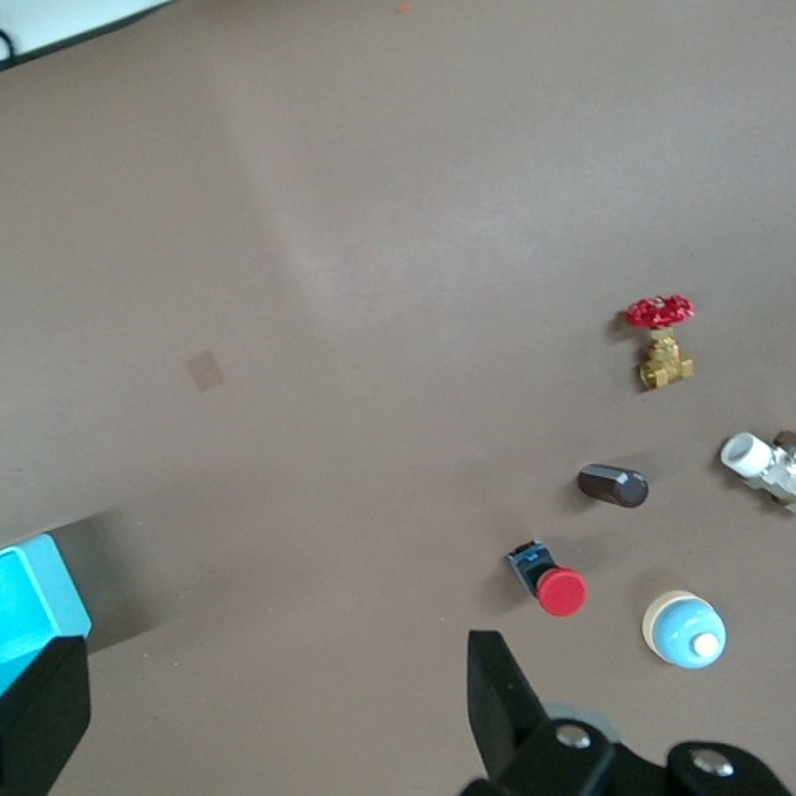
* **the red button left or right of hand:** right
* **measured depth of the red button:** 19.5 inches
